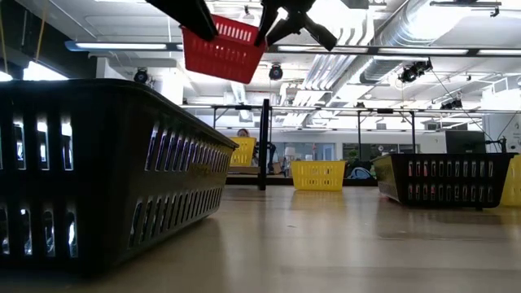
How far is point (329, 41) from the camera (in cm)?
40.0
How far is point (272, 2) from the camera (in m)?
0.375
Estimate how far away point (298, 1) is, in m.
0.370
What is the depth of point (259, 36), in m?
0.403
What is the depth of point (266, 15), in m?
0.379
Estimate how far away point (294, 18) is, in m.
0.399
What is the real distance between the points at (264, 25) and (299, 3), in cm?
5.7
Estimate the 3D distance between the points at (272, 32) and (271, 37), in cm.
1.0
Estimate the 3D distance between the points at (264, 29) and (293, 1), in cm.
5.8
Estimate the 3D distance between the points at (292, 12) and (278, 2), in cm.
3.3
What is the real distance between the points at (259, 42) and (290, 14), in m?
0.061
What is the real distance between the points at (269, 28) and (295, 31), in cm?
4.0
